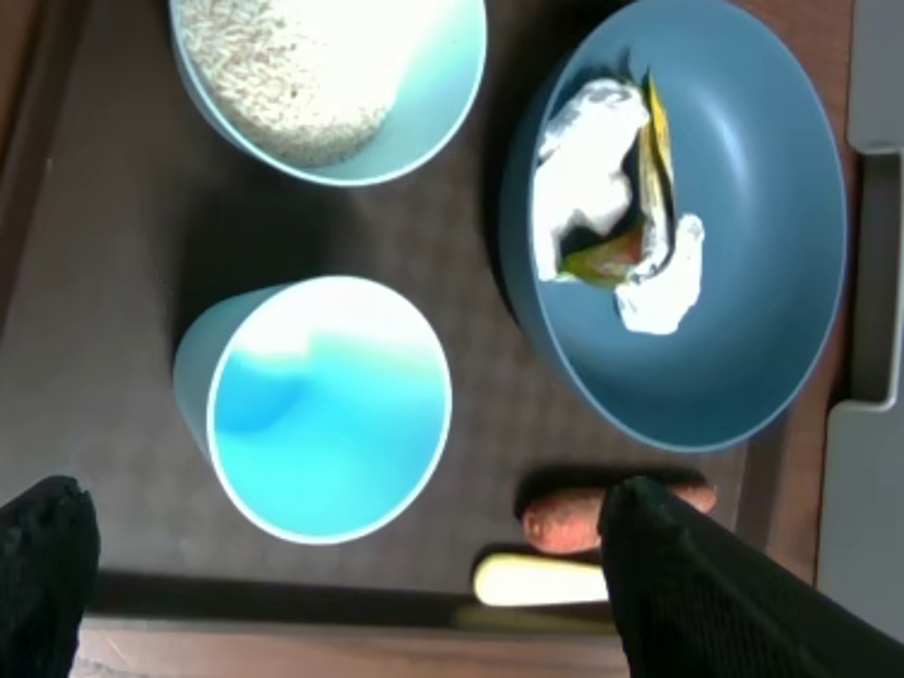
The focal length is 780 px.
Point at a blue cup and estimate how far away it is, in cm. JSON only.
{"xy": [308, 409], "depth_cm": 29.7}
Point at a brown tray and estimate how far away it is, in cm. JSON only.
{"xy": [27, 294], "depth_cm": 26.6}
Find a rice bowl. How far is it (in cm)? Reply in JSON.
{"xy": [325, 8], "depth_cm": 30.3}
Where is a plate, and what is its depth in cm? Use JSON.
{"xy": [751, 294], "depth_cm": 40.0}
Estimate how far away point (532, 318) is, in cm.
31.8
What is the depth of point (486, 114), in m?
0.351
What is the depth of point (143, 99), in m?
0.284
